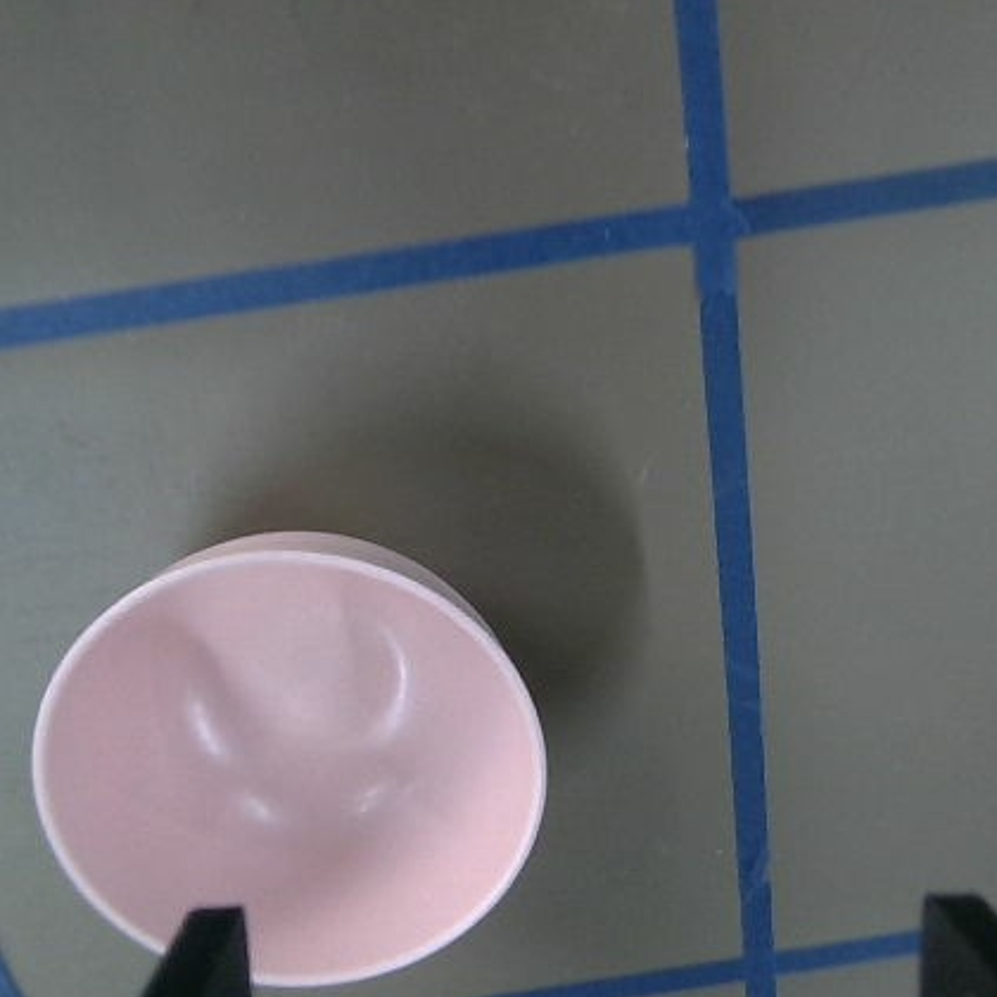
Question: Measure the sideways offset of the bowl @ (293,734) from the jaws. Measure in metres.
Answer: Left: 0.072m.

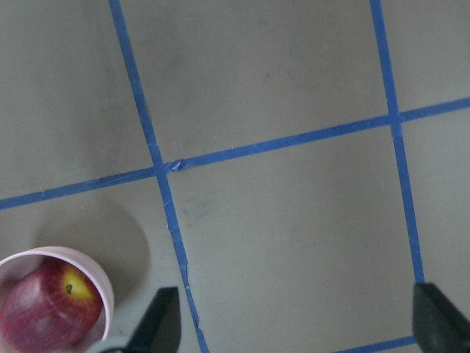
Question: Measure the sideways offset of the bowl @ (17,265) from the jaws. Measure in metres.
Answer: Left: 0.245m.

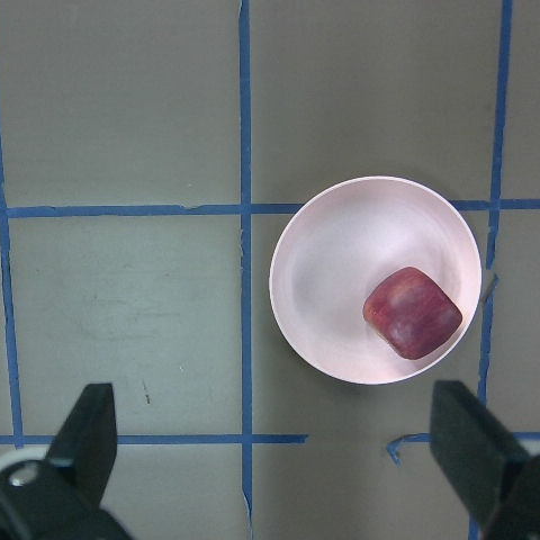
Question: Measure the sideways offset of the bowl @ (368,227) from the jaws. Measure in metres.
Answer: Right: 0.109m.

